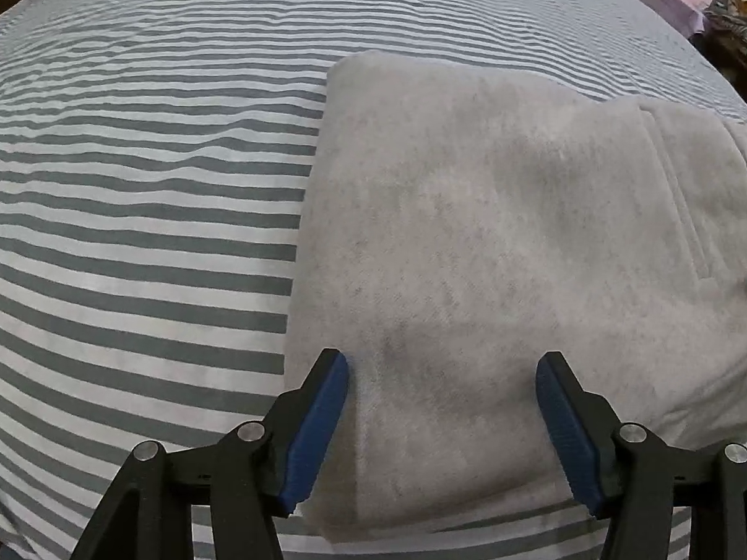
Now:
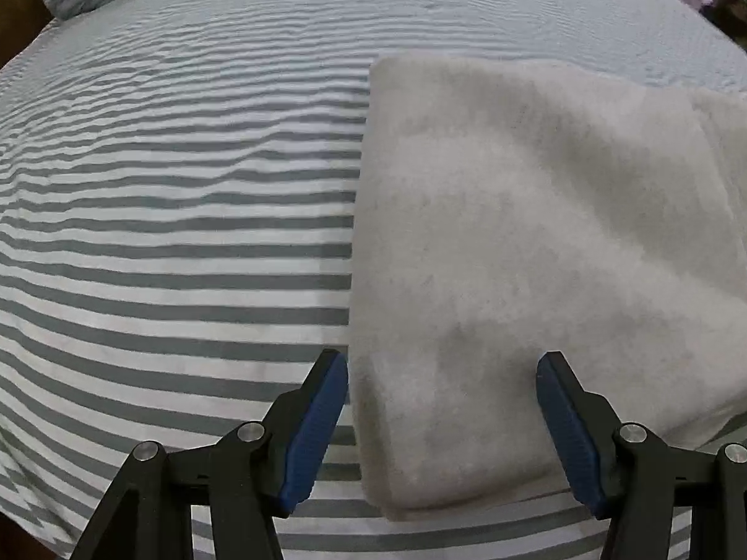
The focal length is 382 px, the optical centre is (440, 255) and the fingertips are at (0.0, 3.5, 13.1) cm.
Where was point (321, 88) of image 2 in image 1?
[293, 77]
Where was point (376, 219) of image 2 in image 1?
[322, 221]
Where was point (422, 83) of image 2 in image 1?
[379, 83]
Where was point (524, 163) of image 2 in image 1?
[473, 165]
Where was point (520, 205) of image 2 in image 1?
[465, 207]
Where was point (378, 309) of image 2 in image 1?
[316, 317]
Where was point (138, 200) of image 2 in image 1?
[96, 179]
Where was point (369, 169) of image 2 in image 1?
[320, 168]
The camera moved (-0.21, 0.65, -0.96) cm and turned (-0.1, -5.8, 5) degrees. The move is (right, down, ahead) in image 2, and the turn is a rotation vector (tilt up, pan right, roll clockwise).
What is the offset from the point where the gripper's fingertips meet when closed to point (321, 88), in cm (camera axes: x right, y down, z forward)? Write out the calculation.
In image 1: (293, 77)
Lens distortion: too large to triangulate
Estimated depth ≈ 26.1 cm
Right of the camera ≈ -9.1 cm
Down from the camera ≈ -12.8 cm
Offset = (right, down, depth) - fingertips = (-9.1, -12.8, 26.1) - (0.0, 3.5, 13.1) = (-9.1, -16.3, 13.0) cm
If I closed now, would that point be between the fingertips? no
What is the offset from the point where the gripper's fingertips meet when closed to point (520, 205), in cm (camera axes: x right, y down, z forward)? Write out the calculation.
In image 1: (465, 207)
Lens distortion: too large to triangulate
Estimated depth ≈ 15.8 cm
Right of the camera ≈ 3.4 cm
Down from the camera ≈ -2.2 cm
Offset = (right, down, depth) - fingertips = (3.4, -2.2, 15.8) - (0.0, 3.5, 13.1) = (3.4, -5.7, 2.7) cm
If I closed now, would that point be between the fingertips? no
